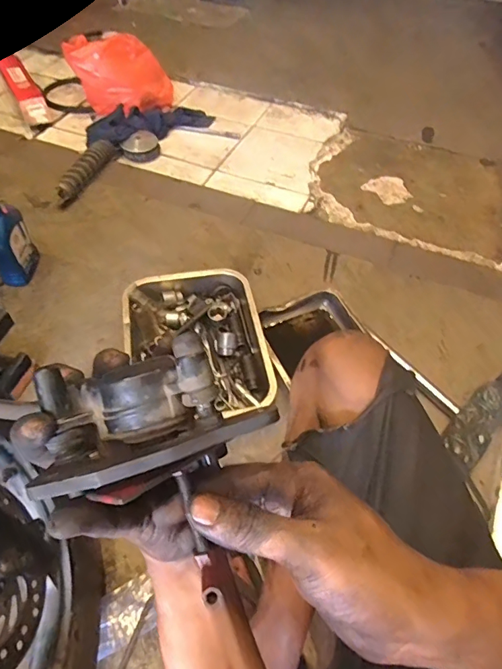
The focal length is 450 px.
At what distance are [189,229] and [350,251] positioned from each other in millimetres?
441

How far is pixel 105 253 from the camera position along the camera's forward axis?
1.17m

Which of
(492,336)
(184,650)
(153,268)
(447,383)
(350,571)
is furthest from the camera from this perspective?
(153,268)

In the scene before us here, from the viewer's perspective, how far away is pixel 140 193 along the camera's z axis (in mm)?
1309

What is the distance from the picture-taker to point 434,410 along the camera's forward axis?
2.909 feet

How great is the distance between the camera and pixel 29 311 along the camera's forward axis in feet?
3.38

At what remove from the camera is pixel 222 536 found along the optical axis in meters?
0.22

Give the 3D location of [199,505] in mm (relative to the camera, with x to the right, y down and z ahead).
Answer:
(-25, 84, 221)

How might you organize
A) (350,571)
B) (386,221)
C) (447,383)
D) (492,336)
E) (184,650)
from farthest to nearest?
(386,221)
(492,336)
(447,383)
(184,650)
(350,571)

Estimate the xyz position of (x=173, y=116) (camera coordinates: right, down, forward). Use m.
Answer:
(-0.290, -0.813, 1.669)

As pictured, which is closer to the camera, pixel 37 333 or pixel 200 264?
pixel 37 333

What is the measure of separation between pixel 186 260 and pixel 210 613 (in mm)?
918

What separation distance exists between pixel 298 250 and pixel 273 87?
1.10m

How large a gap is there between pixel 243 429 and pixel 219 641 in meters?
0.18

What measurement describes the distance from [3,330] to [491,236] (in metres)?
1.26

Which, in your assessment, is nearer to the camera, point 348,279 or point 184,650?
point 184,650

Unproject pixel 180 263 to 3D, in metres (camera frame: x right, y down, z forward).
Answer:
(-0.175, -0.176, 1.112)

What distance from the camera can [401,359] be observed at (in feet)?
3.10

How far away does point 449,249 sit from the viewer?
4.007 ft

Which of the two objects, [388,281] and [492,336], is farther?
[388,281]

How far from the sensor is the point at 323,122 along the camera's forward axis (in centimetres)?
174.9

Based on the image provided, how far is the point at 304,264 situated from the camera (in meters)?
1.16

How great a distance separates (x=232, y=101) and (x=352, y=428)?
170.4cm
